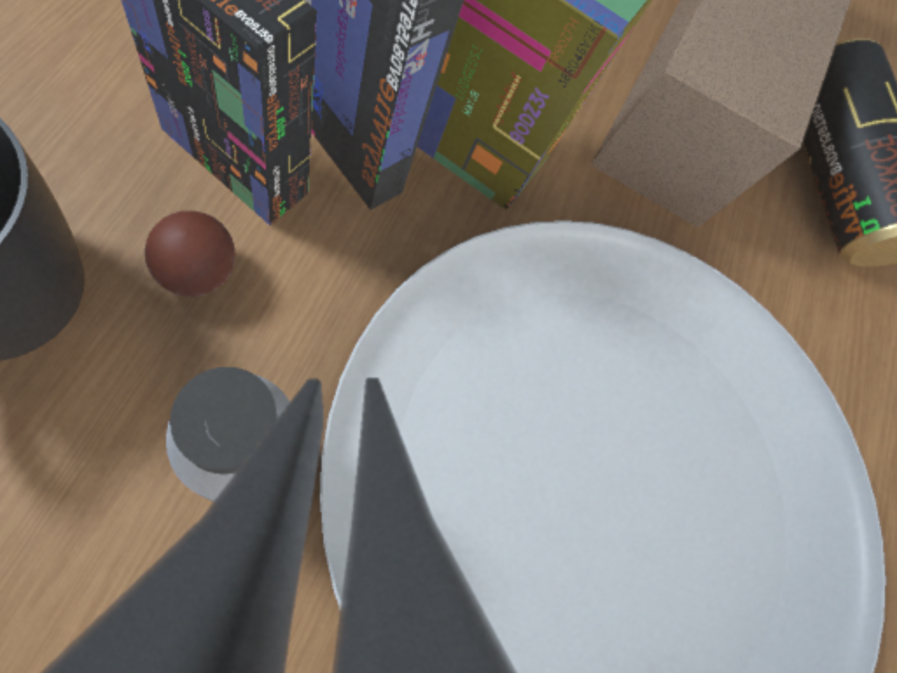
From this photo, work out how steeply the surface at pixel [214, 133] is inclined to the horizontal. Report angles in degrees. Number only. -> 90
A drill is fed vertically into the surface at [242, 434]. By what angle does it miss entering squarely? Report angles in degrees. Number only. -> 0
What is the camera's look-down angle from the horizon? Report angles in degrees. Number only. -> 67
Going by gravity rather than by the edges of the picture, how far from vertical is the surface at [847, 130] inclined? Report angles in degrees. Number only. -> 31
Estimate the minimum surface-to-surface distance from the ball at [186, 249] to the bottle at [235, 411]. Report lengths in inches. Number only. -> 2.1
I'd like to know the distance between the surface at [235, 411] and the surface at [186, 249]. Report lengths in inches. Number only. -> 4.3
